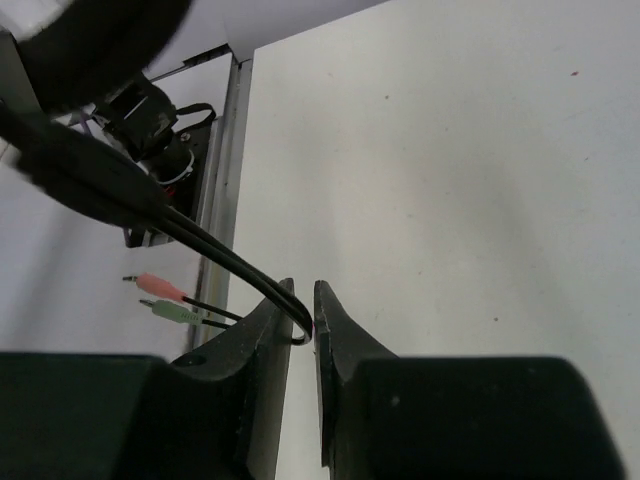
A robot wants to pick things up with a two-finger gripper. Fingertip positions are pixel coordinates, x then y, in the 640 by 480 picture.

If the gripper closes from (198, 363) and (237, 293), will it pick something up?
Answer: No

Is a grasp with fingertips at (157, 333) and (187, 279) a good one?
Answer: Yes

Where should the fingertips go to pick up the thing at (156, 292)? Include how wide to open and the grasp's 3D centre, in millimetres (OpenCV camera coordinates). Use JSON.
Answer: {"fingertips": [[162, 332], [191, 284]], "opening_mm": 55, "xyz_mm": [-146, 64, 400]}

